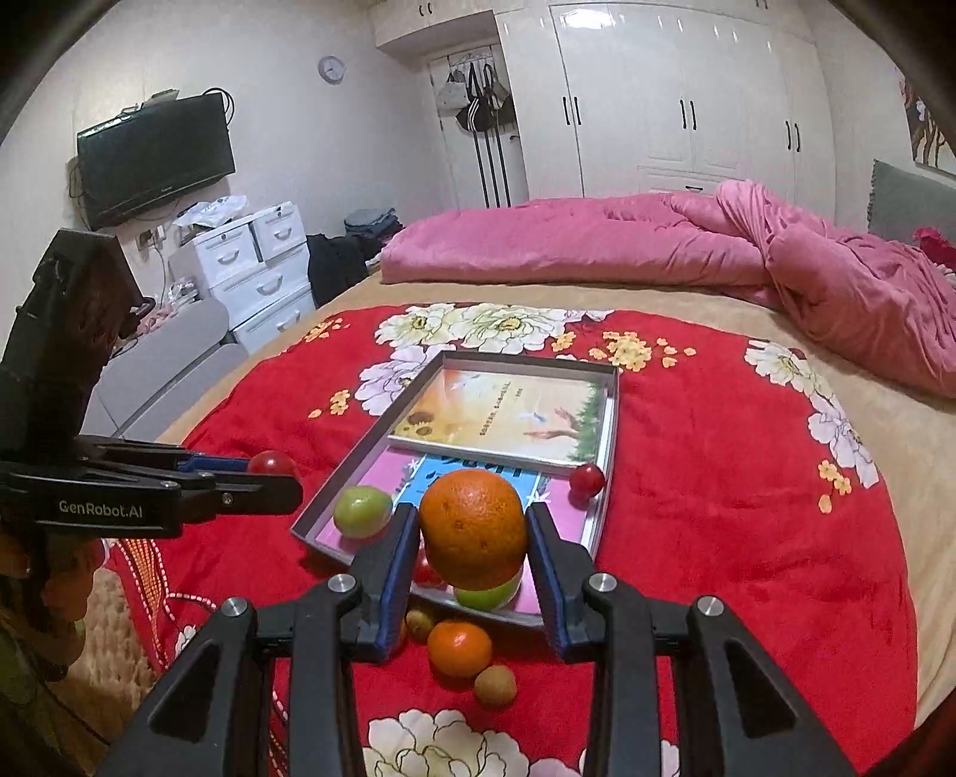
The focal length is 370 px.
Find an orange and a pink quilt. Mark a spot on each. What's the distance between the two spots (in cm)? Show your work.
Orange: at (469, 513), depth ≈ 10.6 cm
Pink quilt: at (628, 241), depth ≈ 65.9 cm
Offset in the image plane ≈ 51.8 cm
Depth offset = 65.9 − 10.6 = 55.3 cm
Total distance = √(offset in the image plane² + depth offset²) = √(51.8² + 55.3²) = 75.8 cm
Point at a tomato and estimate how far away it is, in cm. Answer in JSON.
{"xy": [270, 462], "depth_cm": 15.9}
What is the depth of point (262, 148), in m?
1.376
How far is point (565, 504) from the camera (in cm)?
29.4
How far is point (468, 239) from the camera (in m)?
0.809
